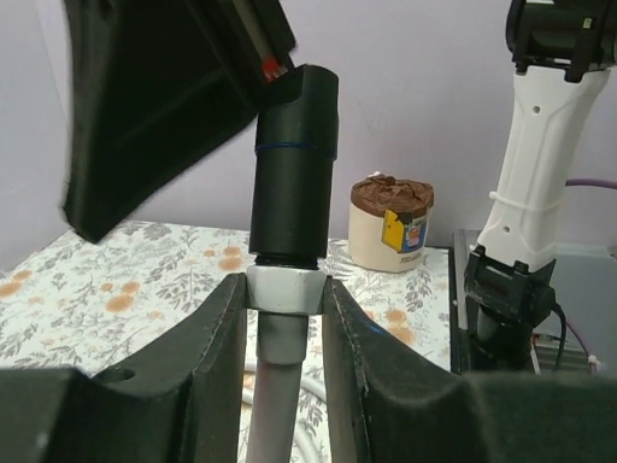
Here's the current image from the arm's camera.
So which is further, pixel column 225, row 259 or pixel column 560, row 94?
I think pixel column 225, row 259.
What's the distance to pixel column 489, row 186 from the camera position?
I'd say 0.789m.
Estimate the camera's range to pixel column 498, row 206.
Depth: 0.482m.
I want to know how far pixel column 554, row 399 is from the camera.
Its depth is about 0.034m.
Determine whether pixel column 519, row 274 is positioned at a distance of less than 0.2m from the camera. (Y/N)
N
